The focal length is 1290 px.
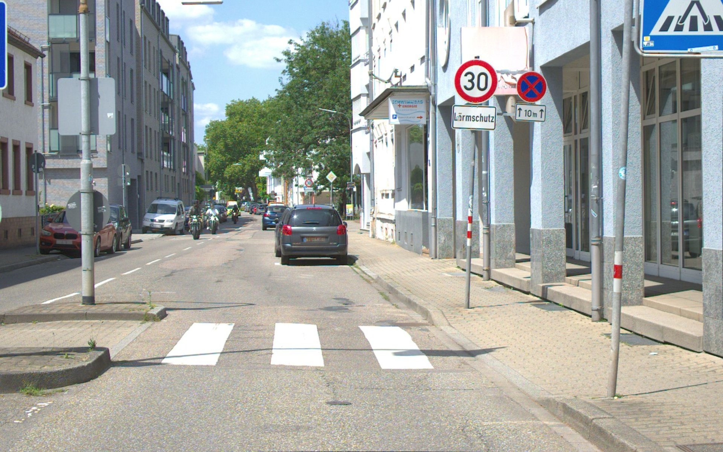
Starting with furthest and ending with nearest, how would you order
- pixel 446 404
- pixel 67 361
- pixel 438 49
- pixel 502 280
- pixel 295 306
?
1. pixel 438 49
2. pixel 502 280
3. pixel 295 306
4. pixel 67 361
5. pixel 446 404

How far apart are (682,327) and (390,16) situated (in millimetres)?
35650

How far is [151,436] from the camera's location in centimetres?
846

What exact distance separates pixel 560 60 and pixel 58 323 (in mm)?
7795

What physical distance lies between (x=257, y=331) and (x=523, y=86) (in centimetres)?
620

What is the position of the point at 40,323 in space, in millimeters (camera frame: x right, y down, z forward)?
(-3957, 1262, 16010)

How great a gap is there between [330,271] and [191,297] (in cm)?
904

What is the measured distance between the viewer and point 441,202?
31.6 m

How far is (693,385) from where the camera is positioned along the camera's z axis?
10.4 m

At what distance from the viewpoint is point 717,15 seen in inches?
346

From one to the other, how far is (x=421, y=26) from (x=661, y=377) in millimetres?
25781

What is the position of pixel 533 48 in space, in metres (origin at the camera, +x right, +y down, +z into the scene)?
(2.57, -2.53, 19.04)

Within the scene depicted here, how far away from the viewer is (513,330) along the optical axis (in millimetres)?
15389

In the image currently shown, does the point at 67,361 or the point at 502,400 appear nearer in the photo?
the point at 502,400

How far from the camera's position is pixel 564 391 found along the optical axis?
10.7 metres

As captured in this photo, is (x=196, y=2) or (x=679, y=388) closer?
(x=679, y=388)

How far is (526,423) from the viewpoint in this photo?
29.8 ft

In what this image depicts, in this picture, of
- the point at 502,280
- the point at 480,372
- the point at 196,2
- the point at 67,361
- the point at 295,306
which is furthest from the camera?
the point at 196,2

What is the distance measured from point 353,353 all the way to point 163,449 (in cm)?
553

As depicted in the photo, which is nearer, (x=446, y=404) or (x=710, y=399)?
(x=710, y=399)

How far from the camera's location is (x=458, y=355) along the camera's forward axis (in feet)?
44.2

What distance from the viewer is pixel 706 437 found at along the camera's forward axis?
7783 mm

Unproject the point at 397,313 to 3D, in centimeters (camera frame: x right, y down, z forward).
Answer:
(54, 130, 1827)
